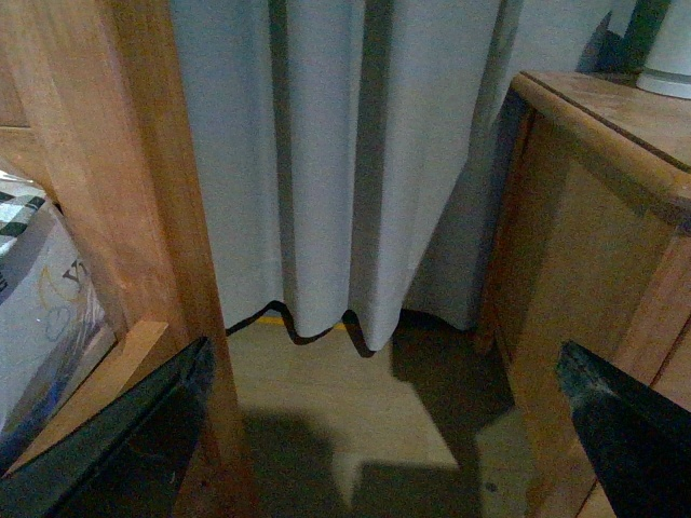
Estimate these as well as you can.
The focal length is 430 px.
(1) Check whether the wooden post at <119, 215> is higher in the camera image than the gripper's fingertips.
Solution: Yes.
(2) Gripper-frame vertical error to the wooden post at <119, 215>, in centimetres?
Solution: Move the gripper 4.5cm down.
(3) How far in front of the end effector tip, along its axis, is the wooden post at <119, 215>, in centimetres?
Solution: About 18.7cm, forward only.
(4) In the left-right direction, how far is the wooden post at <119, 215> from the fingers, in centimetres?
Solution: 15.9cm left.
